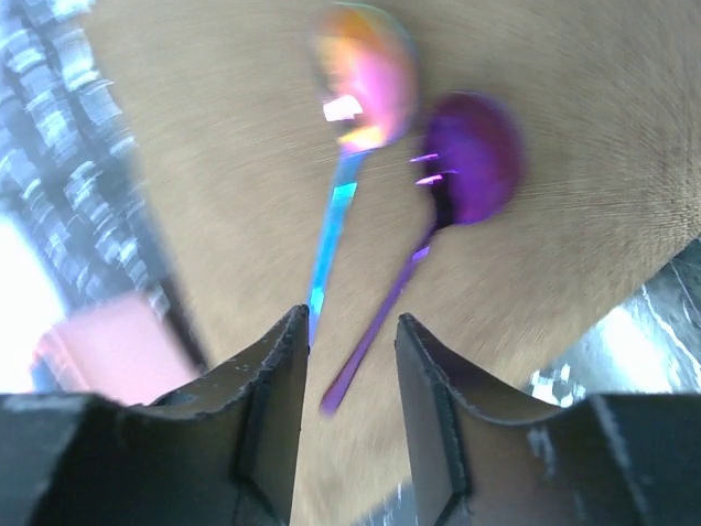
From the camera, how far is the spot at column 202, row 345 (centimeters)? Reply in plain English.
The distance from the camera to the spot at column 202, row 345 is 34 cm.
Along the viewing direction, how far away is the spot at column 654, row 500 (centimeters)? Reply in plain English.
In this image, the depth of the spot at column 654, row 500 is roughly 3 cm.
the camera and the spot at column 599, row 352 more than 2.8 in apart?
Yep.
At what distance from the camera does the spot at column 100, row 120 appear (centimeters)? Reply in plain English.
Relative to the camera, the spot at column 100, row 120 sits at a depth of 31 cm.
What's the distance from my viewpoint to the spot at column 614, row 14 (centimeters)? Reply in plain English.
From the viewpoint of this photo, the spot at column 614, row 14 is 11 cm away.
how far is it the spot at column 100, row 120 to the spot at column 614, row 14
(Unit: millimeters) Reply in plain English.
Measured in 3D, the distance from the spot at column 100, row 120 to the spot at column 614, row 14 is 321 mm.
